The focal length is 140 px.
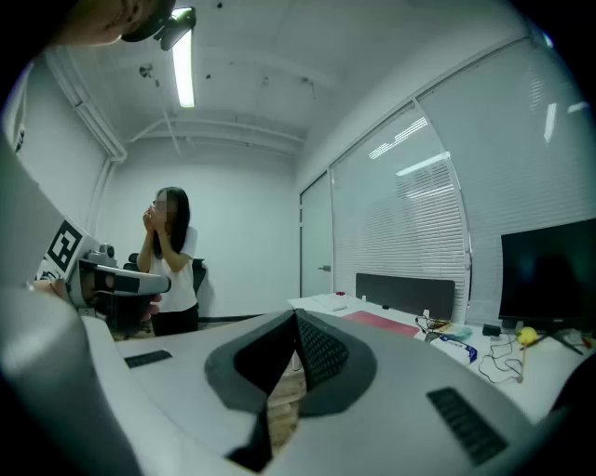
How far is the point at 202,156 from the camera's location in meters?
2.020

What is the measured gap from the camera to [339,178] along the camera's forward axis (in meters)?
1.547

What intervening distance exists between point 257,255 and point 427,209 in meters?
2.168

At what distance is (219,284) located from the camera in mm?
1960

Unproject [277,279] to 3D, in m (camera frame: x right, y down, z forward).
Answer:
(-0.353, 0.674, 2.276)

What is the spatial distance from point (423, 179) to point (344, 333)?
1.135m

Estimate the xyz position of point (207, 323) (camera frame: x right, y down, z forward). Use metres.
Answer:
(-1.438, 1.331, 1.797)

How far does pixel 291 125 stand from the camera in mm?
2158

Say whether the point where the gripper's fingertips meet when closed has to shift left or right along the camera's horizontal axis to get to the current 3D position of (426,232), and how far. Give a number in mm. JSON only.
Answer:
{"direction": "right", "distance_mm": 824}

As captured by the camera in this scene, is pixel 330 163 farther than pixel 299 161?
No

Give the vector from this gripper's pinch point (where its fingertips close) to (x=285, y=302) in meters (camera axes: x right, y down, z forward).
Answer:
(-0.213, 1.041, 2.177)

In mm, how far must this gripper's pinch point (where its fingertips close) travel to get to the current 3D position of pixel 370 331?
62

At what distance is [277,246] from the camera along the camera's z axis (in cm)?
233.6

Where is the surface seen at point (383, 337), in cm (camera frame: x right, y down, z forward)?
(4.7, 5.4, 6.1)

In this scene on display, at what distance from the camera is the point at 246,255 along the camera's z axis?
84.57 inches

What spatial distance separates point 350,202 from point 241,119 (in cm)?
232.9

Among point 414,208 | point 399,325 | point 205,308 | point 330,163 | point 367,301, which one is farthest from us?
point 205,308

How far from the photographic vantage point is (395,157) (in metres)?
0.898

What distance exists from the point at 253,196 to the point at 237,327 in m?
2.455

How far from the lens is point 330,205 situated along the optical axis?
65.01 inches

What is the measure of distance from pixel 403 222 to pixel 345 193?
2.377 ft

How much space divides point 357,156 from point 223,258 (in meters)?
2.249

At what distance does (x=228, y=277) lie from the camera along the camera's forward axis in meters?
2.020

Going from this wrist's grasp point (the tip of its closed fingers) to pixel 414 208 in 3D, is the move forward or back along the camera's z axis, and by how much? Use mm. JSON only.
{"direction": "forward", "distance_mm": 682}

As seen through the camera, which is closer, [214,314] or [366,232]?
[366,232]

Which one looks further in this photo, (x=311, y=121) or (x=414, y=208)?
(x=311, y=121)

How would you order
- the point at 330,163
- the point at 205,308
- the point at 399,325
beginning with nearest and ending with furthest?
the point at 399,325
the point at 330,163
the point at 205,308
